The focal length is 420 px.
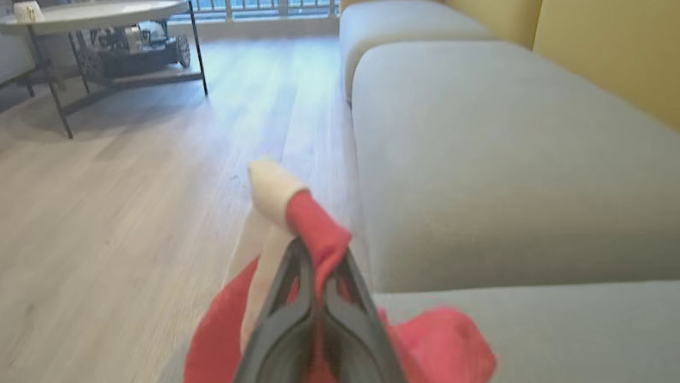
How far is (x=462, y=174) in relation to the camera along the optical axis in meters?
0.647

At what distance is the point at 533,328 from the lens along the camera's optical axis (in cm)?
36.4

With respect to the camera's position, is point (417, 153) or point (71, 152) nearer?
point (417, 153)

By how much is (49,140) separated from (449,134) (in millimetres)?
1728

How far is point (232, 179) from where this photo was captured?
1.397 meters

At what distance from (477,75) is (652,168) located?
20.60 inches

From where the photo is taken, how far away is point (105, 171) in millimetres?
1461

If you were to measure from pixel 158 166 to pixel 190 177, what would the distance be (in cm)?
15.9

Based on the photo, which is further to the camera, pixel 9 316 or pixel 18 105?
pixel 18 105

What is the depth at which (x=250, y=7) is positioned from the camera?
3.621 meters

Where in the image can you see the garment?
[439, 363]

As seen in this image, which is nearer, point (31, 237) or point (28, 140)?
point (31, 237)

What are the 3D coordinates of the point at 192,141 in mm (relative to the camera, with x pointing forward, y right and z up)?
(1683, -596, 204)

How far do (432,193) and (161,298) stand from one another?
658 mm

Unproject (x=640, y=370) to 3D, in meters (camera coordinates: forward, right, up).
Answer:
(0.319, 0.229, -0.136)

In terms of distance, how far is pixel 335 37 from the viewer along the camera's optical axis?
343.7 cm

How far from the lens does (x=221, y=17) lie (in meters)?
3.640

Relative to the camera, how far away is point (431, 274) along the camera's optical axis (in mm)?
577
